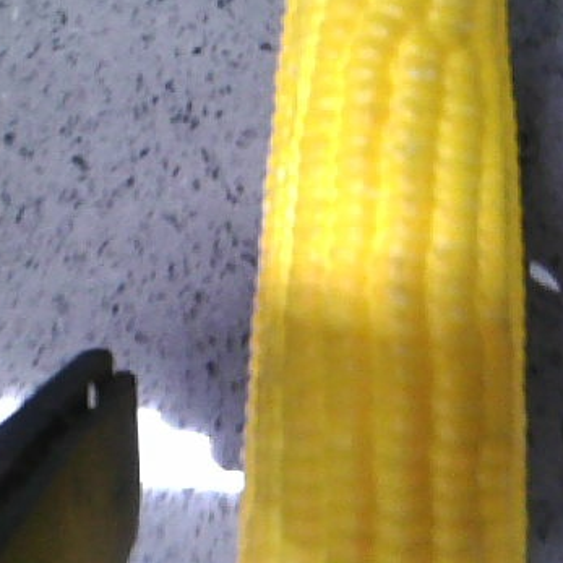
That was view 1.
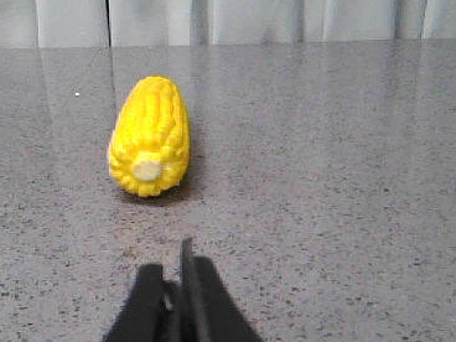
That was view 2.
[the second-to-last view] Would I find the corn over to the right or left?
right
